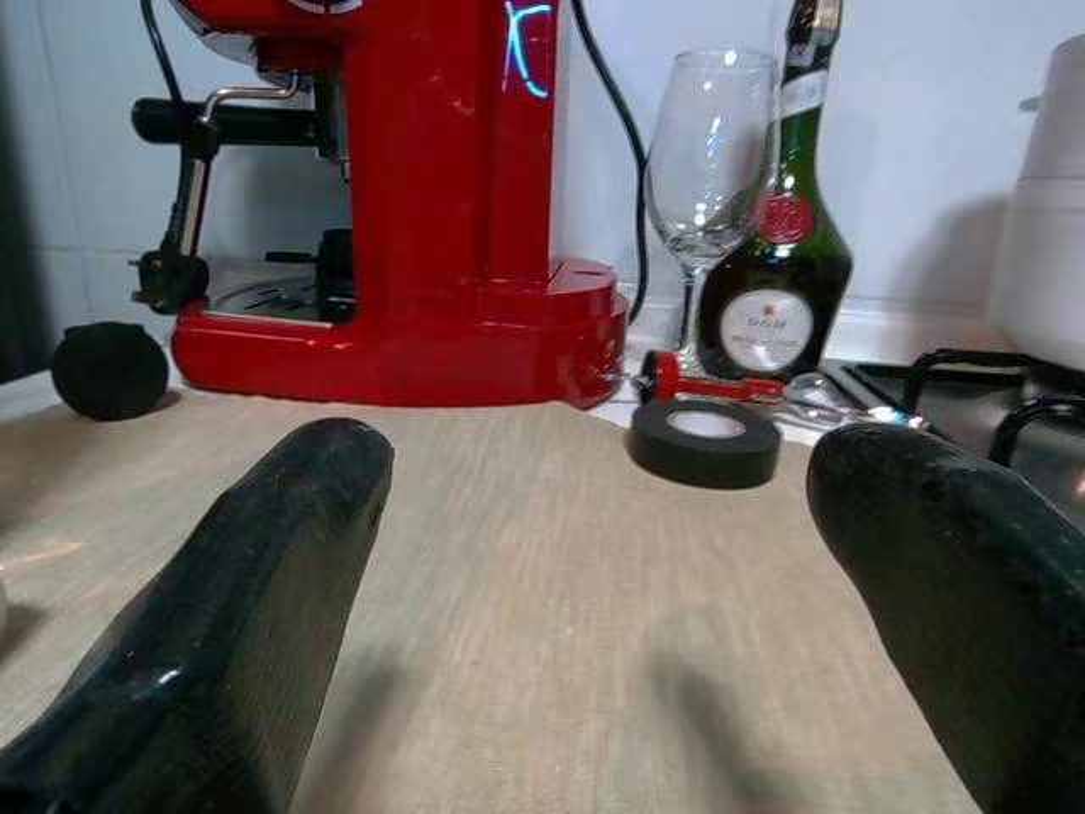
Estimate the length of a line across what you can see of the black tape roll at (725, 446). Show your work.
Physical span ≈ 6.6 cm
Edge pixels: (628, 432), (779, 455)
Span in pixels = √((779 - 628)² + (455 - 432)²) = 153 px
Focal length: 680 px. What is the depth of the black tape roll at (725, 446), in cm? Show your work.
Distance from the camera = focal length · physical span / span in pixels = 680 · 6.6 / 153 = 29.3 cm
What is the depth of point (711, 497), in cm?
27.3
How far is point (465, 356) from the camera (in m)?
0.35
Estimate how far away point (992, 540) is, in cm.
6.7
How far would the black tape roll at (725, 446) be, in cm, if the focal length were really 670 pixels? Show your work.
Distance from the camera = focal length · physical span / span in pixels = 670 · 6.6 / 153 = 28.9 cm
